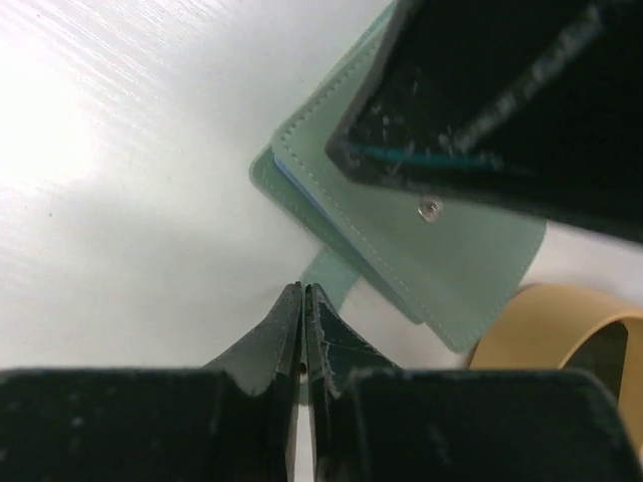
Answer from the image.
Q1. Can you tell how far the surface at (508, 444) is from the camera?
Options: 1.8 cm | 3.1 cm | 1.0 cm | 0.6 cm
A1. 3.1 cm

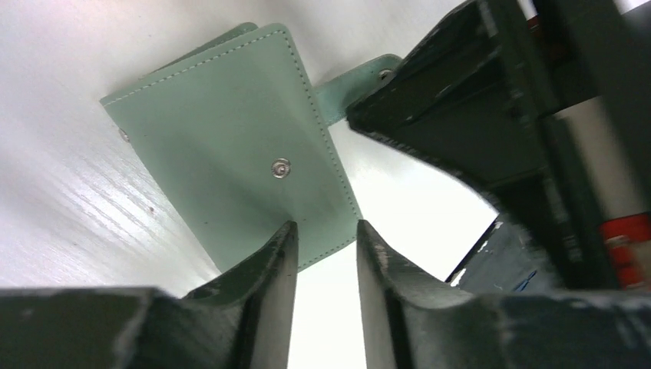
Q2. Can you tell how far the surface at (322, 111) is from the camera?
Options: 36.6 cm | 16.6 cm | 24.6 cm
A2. 16.6 cm

